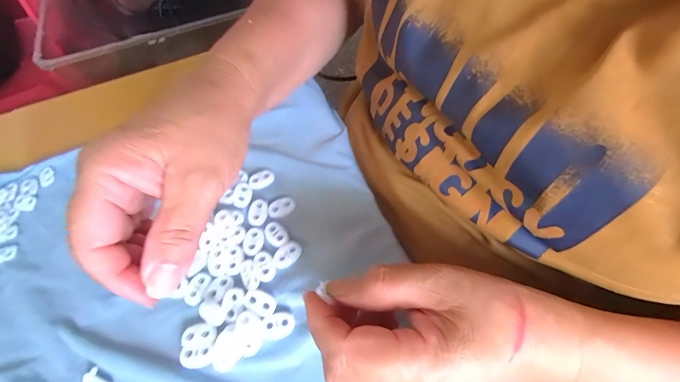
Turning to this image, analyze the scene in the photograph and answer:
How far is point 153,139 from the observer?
5.97 inches

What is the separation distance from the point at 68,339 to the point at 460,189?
28.0 cm

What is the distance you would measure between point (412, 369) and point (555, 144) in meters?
0.118

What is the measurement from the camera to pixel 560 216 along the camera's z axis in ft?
0.528

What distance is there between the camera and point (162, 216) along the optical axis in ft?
0.505

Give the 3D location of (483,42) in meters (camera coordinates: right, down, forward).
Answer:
(0.075, -0.078, 0.172)

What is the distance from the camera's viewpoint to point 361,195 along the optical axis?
276 millimetres

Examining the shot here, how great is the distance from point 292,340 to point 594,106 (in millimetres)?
208

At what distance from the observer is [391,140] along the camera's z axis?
0.246m

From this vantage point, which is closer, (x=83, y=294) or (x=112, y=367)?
(x=112, y=367)

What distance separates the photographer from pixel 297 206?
0.270m

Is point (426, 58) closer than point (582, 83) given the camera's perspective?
No

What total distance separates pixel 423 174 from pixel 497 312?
0.339ft

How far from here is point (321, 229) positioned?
0.261 metres

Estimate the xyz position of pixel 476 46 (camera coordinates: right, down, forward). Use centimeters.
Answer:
(7.2, -7.7, 17.5)

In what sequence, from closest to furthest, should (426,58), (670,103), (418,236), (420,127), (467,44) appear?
(670,103)
(467,44)
(426,58)
(420,127)
(418,236)

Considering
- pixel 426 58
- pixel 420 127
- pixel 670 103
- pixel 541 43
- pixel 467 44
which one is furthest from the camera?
pixel 420 127

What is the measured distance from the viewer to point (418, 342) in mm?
137

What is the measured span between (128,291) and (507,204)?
19.7 centimetres

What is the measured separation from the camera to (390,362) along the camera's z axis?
133 mm

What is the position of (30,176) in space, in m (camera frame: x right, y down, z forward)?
(-0.284, -0.013, 0.303)

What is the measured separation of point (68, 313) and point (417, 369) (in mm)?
245

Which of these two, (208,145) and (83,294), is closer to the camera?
(208,145)
